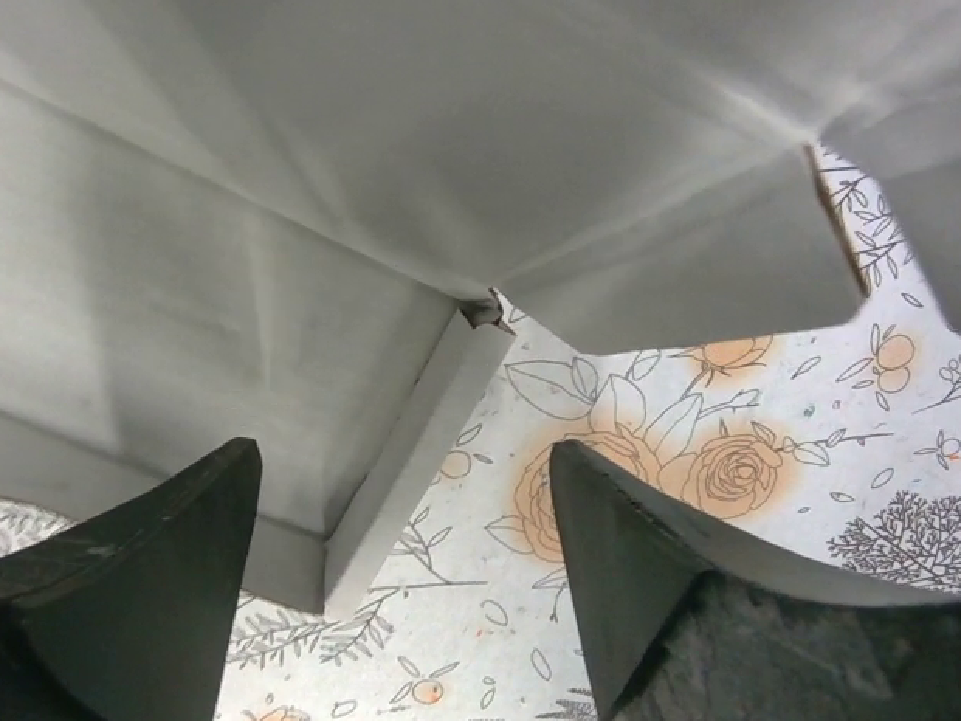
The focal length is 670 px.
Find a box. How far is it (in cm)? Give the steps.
Position in the image: (61, 315)
Opposite edges: (18, 498), (181, 169)
Size in pixels = sqrt((181 - 18)**2 + (498 - 169)**2) = 367 px
Real size ~ 8.2 cm
Depth = focal length * real size / size in pixels = 670 * 8.2 / 367 = 15.0 cm
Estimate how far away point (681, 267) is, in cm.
8.5
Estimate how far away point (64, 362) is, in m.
0.16
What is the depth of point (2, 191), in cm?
14.6
